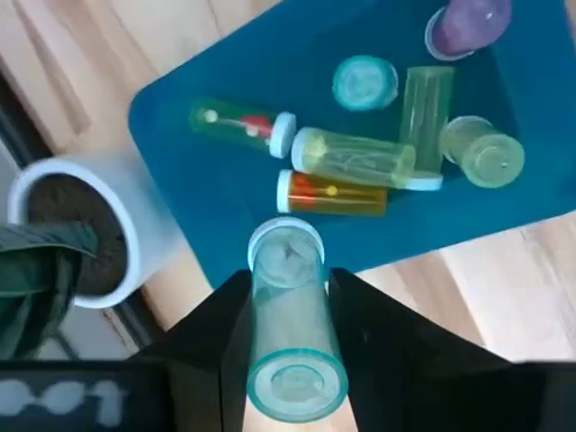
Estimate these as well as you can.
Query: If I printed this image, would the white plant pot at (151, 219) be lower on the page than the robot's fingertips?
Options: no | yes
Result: no
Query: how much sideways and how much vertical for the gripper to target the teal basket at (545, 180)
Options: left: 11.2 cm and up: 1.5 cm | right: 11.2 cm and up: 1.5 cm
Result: right: 11.2 cm and up: 1.5 cm
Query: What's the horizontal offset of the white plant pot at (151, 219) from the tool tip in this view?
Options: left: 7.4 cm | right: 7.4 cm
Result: left: 7.4 cm
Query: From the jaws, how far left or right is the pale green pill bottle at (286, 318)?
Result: Left: 0.4 cm
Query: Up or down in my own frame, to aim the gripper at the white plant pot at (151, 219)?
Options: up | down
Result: down
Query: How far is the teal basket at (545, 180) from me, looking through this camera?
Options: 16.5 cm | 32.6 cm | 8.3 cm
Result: 16.5 cm
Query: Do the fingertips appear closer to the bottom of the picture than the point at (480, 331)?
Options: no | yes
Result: no
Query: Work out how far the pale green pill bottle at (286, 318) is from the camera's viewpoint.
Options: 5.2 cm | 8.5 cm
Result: 8.5 cm
